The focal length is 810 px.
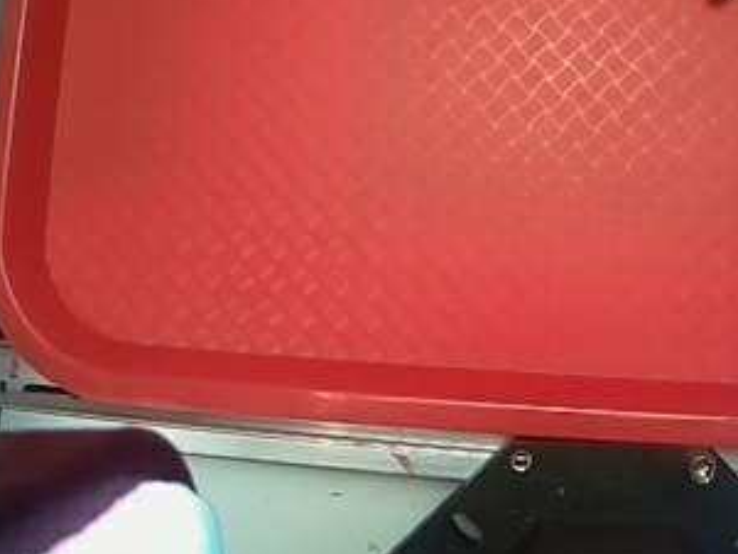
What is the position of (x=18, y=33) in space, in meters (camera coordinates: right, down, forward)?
(-0.128, -0.088, 0.300)

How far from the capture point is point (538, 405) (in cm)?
27.5

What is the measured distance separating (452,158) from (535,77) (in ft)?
0.137

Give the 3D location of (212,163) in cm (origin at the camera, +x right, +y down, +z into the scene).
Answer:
(-5.8, -4.1, 30.3)

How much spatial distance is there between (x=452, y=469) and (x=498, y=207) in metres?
0.094

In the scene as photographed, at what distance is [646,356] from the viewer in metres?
0.278

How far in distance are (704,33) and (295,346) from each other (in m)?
0.184

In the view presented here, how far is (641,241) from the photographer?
0.903 ft

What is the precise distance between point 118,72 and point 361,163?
99 millimetres

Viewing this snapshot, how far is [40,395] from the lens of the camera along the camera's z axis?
320 millimetres

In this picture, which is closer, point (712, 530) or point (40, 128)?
point (712, 530)

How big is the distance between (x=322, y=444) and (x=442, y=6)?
163 millimetres

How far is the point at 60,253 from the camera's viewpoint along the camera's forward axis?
313 mm

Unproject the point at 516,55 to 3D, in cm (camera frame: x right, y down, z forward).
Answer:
(5.1, -7.9, 28.0)

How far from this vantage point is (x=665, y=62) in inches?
10.59

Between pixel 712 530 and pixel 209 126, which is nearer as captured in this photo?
pixel 712 530

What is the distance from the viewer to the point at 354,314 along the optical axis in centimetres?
29.7

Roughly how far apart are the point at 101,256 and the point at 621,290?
18.9 cm

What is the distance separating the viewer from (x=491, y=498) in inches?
10.69

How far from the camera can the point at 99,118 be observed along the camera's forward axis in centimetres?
31.0
